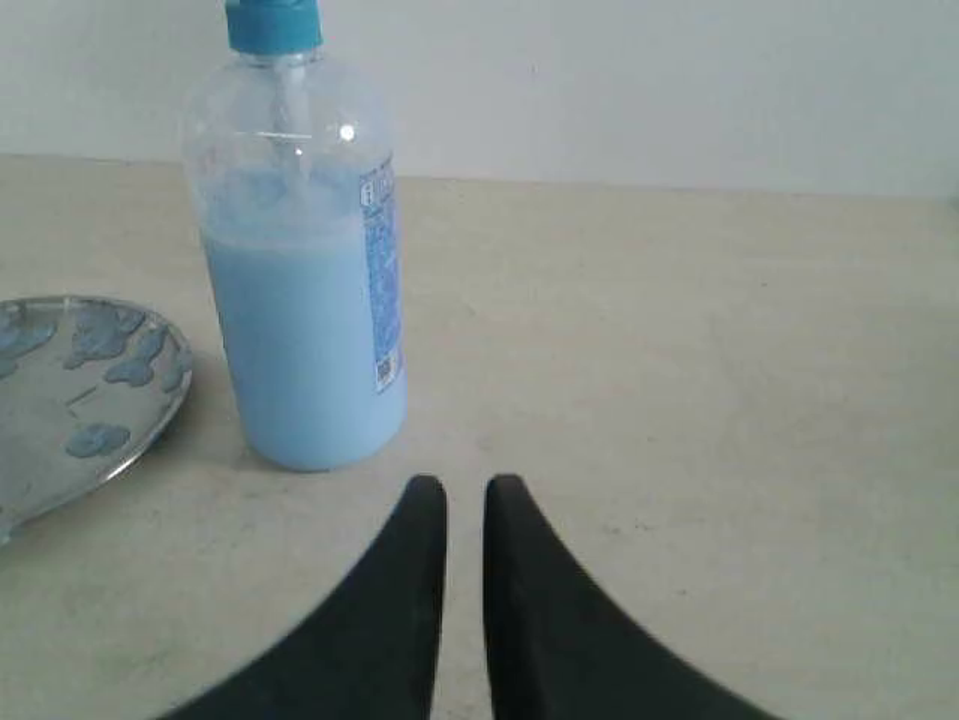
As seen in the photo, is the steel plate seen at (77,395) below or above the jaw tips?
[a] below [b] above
[b] above
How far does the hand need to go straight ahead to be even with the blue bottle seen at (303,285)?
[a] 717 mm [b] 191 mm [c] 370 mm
[b] 191 mm
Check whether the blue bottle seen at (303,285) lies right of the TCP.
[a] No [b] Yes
[a] No
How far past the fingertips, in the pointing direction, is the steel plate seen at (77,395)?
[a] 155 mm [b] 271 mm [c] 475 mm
[b] 271 mm
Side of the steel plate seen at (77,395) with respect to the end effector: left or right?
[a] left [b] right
[a] left
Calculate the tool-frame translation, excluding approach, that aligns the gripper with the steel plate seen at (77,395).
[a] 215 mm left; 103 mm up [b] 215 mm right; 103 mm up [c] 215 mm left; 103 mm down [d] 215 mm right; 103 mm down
[c] 215 mm left; 103 mm down
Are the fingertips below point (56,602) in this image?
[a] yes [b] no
[b] no
